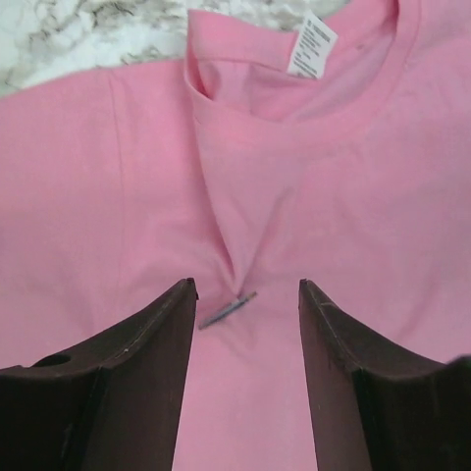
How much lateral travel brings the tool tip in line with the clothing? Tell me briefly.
Close to 11.1 cm to the right.
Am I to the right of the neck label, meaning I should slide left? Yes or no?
no
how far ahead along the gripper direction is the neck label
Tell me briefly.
Approximately 18.7 cm.
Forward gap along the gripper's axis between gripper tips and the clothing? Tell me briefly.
13.6 cm along the approach axis.
